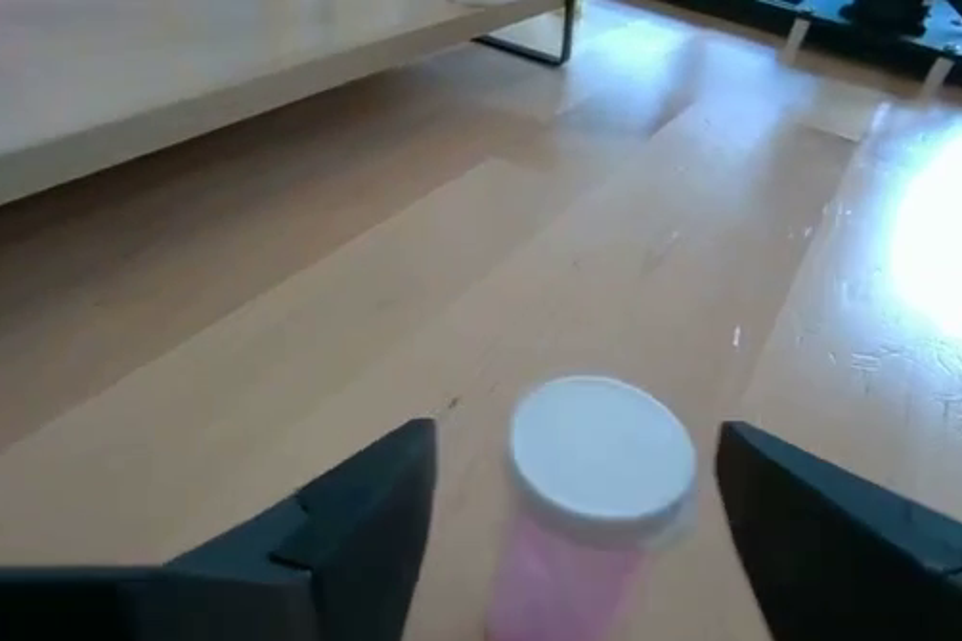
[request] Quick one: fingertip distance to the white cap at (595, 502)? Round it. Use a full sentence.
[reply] The straight-line distance between the gripper tips and the white cap at (595, 502) is 3 cm.
